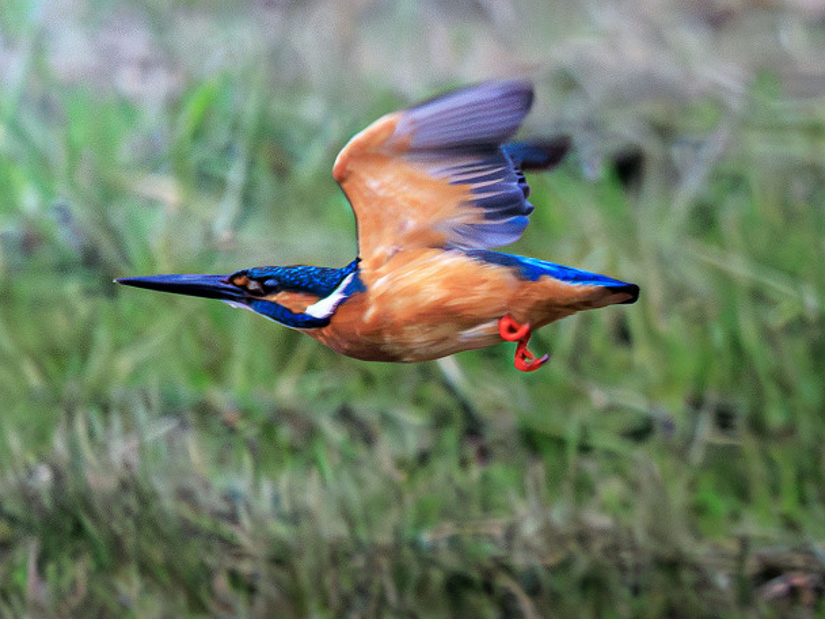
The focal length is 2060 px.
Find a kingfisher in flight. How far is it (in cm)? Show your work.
Pixel: (425, 240)
Opposite edges: (121, 283), (563, 152)
Apparent size = sqrt((563 - 121)^2 + (283 - 152)^2) = 461 px
Real size: about 14.3 cm
Depth = focal length * real size / apparent size = 2060 * 14.3 / 461 = 63.9 cm
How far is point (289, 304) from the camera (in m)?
0.626
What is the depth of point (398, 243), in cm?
66.1
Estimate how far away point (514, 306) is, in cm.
63.1
